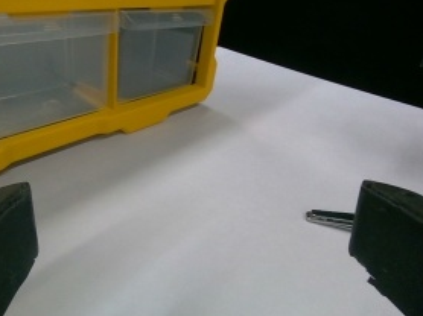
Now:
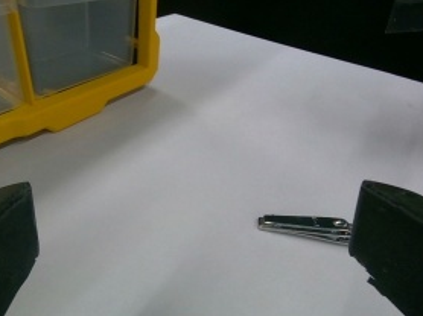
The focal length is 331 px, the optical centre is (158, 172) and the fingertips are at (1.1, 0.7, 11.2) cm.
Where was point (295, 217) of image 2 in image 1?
[339, 213]
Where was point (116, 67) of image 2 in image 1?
[178, 85]
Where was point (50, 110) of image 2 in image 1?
[126, 114]
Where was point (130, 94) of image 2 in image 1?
[187, 109]
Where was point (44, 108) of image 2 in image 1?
[122, 112]
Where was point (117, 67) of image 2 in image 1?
[179, 85]
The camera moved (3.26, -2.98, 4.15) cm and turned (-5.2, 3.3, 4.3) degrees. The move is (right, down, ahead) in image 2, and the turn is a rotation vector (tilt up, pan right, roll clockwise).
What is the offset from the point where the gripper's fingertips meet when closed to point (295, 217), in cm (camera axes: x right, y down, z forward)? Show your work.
In image 1: (339, 213)
Lens distortion: small
Without the rotation = (339, 213) rotated by (5.2, -3.3, -4.3) degrees = (315, 170)
Parallax in y = 170 - 217 = -47 px
Pixels from centre = 170 - 172 = -2 px
Depth = (focal length × move down - pixels from centre × move ahead) / parallax = (331 × (-2.98) - (-2) × 4.15) / (-47) = (-986.38 - (-8.3)) / (-47) = -978.08 / (-47) = 20.8 cm
Right of the camera = (x - centre x) × depth / focal length = (295 - 158) × 20.8 / 331 = 8.6 cm
Down from the camera = (y - centre y) × depth / focal length = (217 - 172) × 20.8 / 331 = 2.8 cm
Offset = (right, down, depth) - fingertips = (8.6, 2.8, 20.8) - (1.1, 0.7, 11.2) = (7.5, 2.1, 9.6) cm
Between the fingers? no
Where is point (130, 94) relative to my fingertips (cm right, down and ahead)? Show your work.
In image 1: (187, 109)
Lens distortion: small
Without the rotation = (187, 109) rotated by (5.2, -3.3, -4.3) degrees = (162, 76)
Parallax in x = 162 - 130 = 32 px
Pixels from centre = 162 - 158 = 4 px
Depth = (focal length × move right - pixels from centre × move ahead) / parallax = (331 × 3.26 - 4 × 4.15) / 32 = (1079.06 - 16.6) / 32 = 1062.46 / 32 = 33.2 cm
Right of the camera = (x - centre x) × depth / focal length = (130 - 158) × 33.2 / 331 = -2.8 cm
Down from the camera = (y - centre y) × depth / focal length = (94 - 172) × 33.2 / 331 = -7.8 cm
Offset = (right, down, depth) - fingertips = (-2.8, -7.8, 33.2) - (1.1, 0.7, 11.2) = (-3.9, -8.5, 22.0) cm
Between the fingers? no
